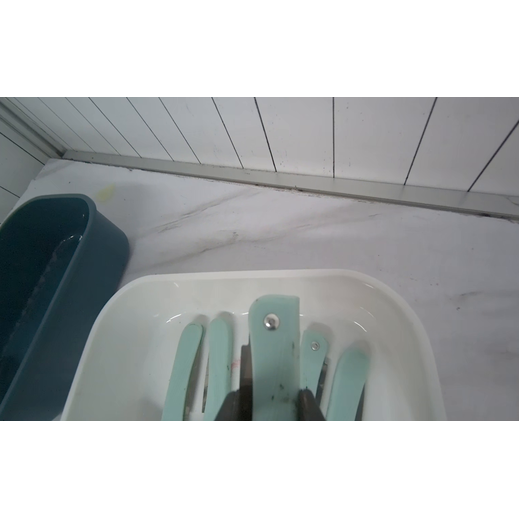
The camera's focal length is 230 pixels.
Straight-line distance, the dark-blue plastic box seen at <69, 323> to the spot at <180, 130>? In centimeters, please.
25.2 cm

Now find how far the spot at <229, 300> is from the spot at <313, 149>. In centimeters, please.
18.2 cm

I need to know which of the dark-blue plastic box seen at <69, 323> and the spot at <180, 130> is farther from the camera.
The spot at <180, 130>

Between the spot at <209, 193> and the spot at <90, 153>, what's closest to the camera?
The spot at <209, 193>

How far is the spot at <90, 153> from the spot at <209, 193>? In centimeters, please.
32.2 cm

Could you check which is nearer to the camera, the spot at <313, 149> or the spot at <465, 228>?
The spot at <465, 228>

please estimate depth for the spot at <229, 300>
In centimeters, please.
20.9 cm

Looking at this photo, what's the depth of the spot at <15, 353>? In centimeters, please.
29.7 cm

